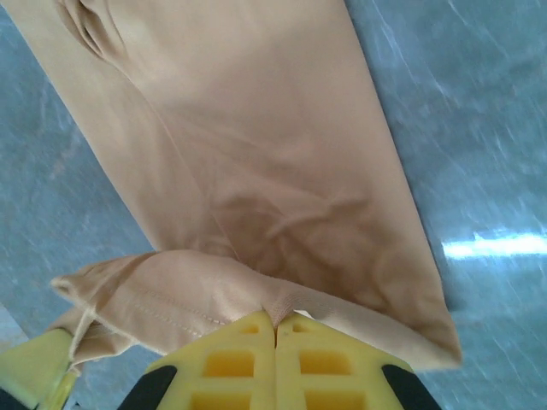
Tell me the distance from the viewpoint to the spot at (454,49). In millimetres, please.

135

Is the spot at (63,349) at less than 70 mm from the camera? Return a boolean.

false

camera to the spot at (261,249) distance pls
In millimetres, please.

222

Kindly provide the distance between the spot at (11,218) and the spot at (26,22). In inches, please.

9.7

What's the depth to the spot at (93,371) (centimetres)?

49.8

